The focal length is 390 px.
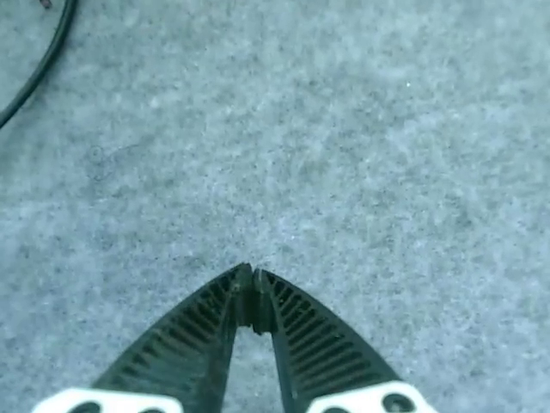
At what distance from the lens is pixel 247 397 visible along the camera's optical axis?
0.454ft

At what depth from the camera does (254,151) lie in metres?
0.144

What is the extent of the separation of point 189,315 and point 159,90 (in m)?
0.092

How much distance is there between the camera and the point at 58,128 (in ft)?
0.494

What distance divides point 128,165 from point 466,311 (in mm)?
132

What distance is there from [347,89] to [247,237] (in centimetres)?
6.5

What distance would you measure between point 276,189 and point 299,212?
0.039 ft

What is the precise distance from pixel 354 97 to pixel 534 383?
116mm

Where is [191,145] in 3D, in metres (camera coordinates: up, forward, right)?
(0.023, 0.146, -0.035)

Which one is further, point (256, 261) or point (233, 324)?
point (256, 261)

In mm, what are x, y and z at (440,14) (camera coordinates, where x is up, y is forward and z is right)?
(70, 141, 56)

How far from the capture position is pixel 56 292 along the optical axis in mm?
146

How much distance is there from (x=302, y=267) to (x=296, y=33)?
0.285 ft

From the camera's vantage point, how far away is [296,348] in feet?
0.285

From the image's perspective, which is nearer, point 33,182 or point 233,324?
point 233,324

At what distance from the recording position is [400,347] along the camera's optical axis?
0.134 meters

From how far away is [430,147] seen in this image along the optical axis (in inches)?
5.44

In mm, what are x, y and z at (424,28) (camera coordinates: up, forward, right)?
(65, 142, 51)

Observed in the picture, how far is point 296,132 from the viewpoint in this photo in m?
0.143

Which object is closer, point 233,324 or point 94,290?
point 233,324

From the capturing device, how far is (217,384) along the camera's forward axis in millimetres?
84
